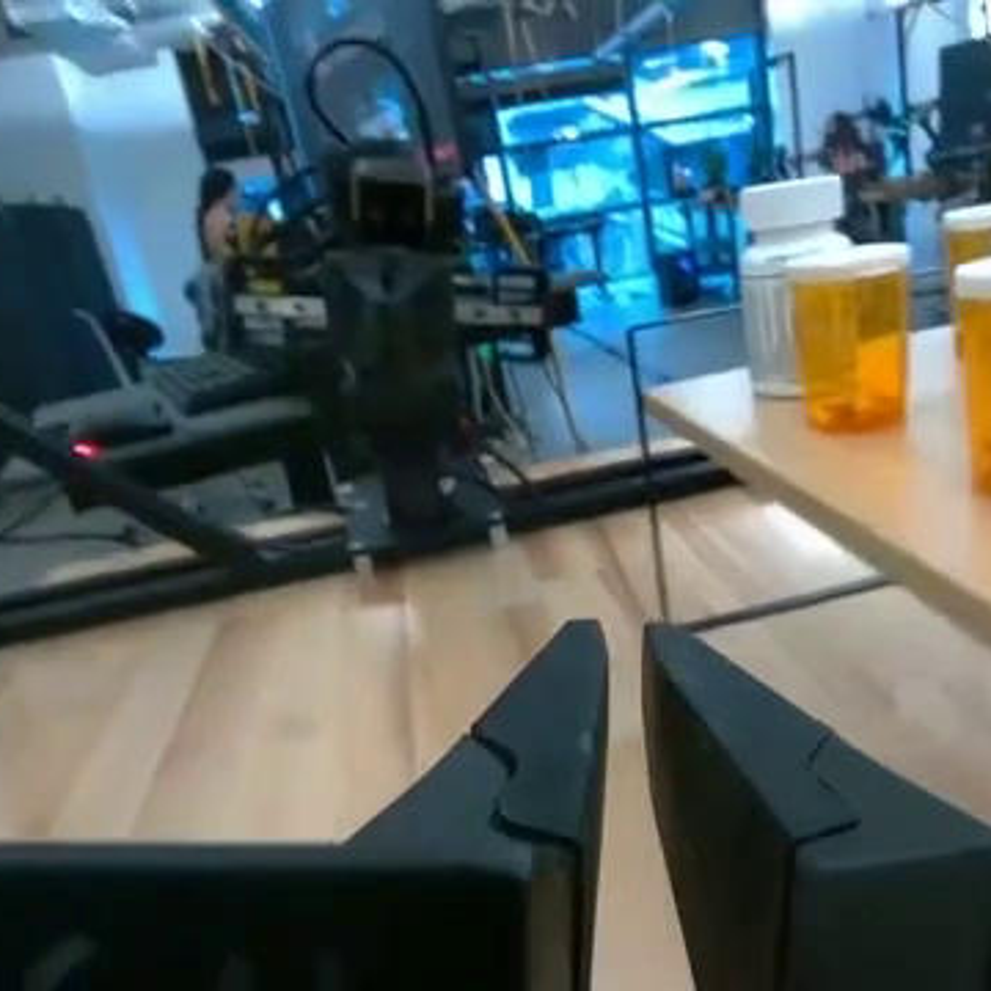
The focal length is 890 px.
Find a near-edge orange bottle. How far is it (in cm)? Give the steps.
Pixel: (849, 284)
Edge pixels: (849, 249), (849, 430)
Span in the image = 430 - 249 = 181 px
Real span ≈ 6.8 cm
Distance from the camera = focal length × real span / span in the image = 890 × 6.8 / 181 = 33.4 cm
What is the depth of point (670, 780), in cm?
9.3
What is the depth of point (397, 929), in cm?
3.5
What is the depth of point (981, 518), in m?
0.248
